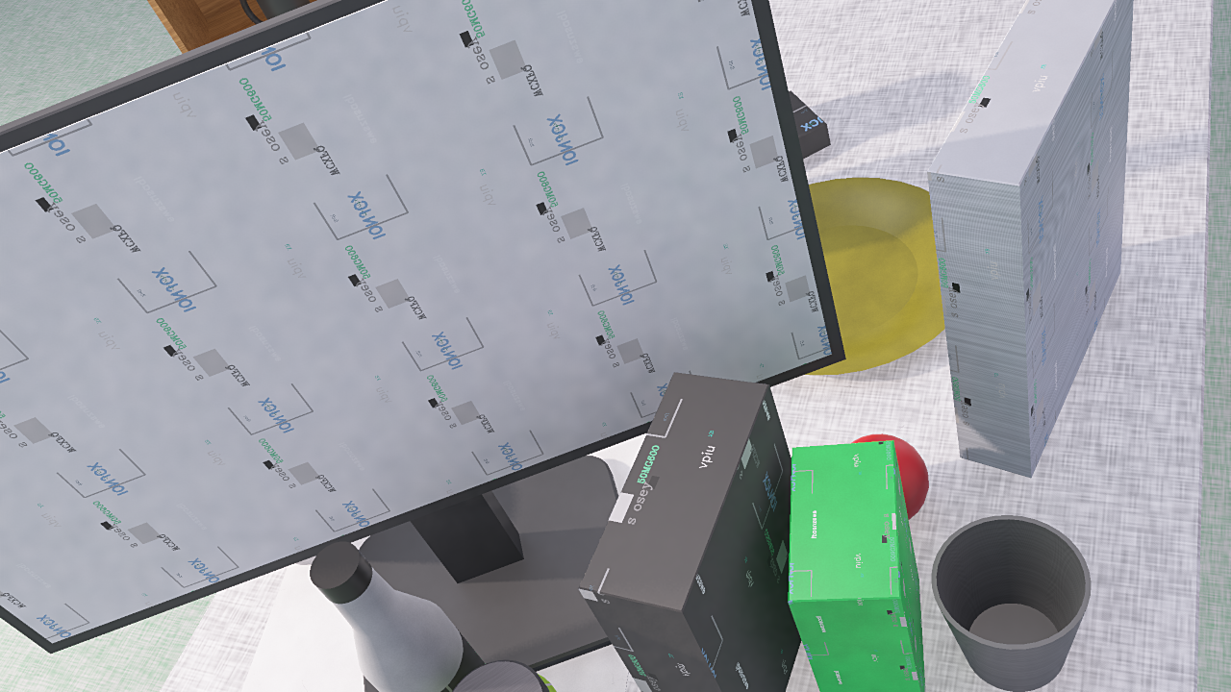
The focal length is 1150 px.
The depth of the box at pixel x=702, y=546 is 603 millimeters.
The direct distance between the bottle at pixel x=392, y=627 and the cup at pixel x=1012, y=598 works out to 397 millimeters.
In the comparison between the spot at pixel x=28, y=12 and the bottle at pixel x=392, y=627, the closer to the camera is the bottle at pixel x=392, y=627.
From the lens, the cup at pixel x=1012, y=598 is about 749 millimeters away.
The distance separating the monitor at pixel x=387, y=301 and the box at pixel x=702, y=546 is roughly 228 millimeters.
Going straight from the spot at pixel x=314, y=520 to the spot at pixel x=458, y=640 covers 141 millimeters.
